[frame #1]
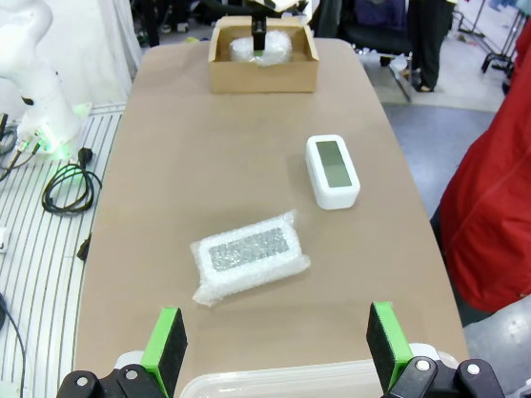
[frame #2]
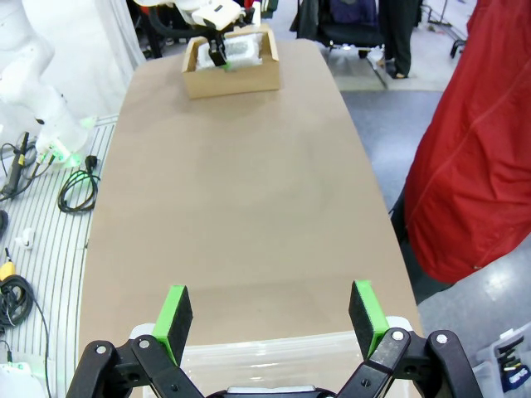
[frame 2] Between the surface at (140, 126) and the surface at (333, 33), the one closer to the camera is the surface at (140, 126).
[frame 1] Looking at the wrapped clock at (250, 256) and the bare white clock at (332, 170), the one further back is the bare white clock.
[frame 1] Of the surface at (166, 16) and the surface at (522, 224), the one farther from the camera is the surface at (166, 16).
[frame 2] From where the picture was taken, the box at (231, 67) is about 68 cm away.
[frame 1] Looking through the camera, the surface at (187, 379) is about 42 cm away.
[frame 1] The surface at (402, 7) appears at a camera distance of 203 cm.
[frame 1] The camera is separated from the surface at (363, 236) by 56 cm.
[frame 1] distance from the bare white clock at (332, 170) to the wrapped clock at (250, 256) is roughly 22 cm
